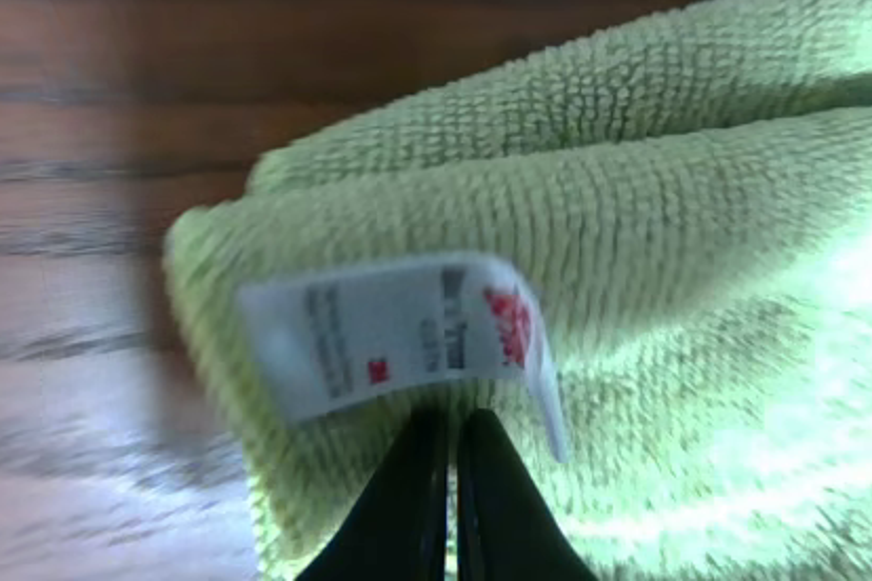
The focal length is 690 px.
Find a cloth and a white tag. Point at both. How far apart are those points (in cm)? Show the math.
Cloth: at (784, 179), depth: about 7.8 cm
White tag: at (367, 329), depth: about 7.7 cm
Difference across the image: about 5.0 cm
Depth difference = 7.8 - 7.7 = 0.1 cm
Total distance = sqrt(difference across the image^2 + depth difference^2) = sqrt(5.0^2 + 0.1^2) = 5.0 cm
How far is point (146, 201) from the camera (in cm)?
9.0
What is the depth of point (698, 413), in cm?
8.7
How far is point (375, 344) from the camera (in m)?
0.078
